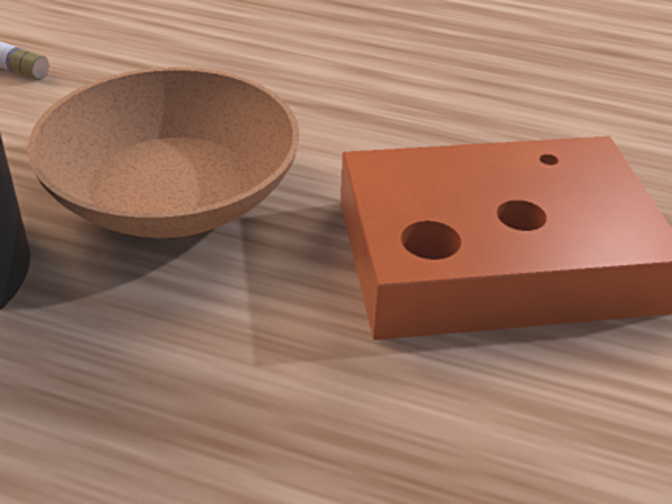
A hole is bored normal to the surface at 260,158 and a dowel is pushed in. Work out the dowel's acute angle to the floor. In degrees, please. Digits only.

46

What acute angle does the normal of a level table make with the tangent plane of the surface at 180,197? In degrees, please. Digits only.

90

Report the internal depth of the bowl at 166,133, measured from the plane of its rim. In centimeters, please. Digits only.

2.0

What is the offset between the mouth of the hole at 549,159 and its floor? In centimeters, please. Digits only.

0.3

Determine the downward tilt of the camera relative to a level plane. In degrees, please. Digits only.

41

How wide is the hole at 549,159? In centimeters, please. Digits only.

0.7

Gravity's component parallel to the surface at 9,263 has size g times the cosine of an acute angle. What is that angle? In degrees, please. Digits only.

0

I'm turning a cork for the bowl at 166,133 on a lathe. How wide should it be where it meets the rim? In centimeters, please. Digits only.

8.6

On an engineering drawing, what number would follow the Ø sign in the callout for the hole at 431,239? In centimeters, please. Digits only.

1.9

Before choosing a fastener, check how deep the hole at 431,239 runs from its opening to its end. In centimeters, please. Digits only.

1.4

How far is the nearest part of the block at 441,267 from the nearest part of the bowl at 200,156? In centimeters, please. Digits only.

1.6

